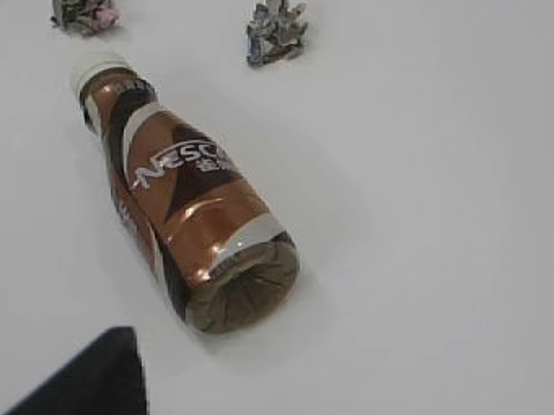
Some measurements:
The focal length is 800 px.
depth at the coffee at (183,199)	345 millimeters
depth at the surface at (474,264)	373 millimeters
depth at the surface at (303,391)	350 millimeters
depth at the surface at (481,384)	341 millimeters
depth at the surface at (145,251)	358 millimeters
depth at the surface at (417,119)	428 millimeters
